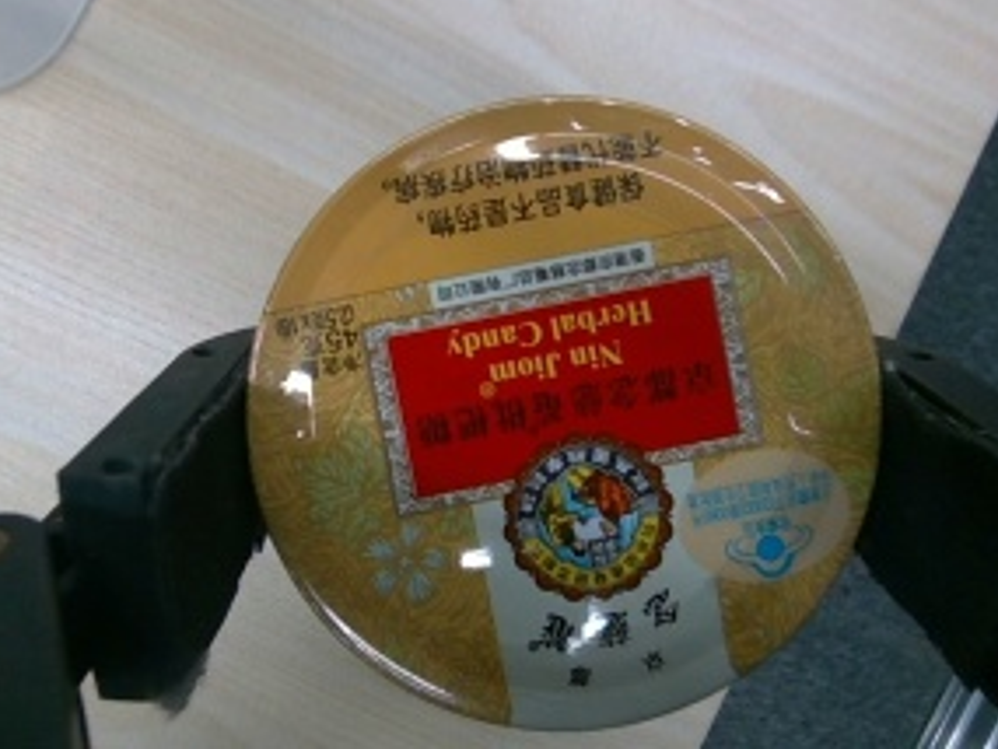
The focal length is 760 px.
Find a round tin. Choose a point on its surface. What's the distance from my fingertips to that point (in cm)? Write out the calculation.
Where the fingertips would meet: pixel (542, 372), depth ≈ 11.2 cm
Round tin: pixel (562, 418), depth ≈ 7.0 cm
Forward = object depth − fingertip depth = 7.0 − 11.2 = -4.2 cm
Right of the fingertips ≈ -0.1 cm
Down from the fingertips ≈ 0.2 cm
Distance = √(forward² + right² + down²) = √((-4.2)² + (-0.1)² + 0.2²) = 4.2 cm
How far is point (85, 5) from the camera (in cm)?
16.9
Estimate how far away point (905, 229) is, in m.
0.179
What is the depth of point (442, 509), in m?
0.070
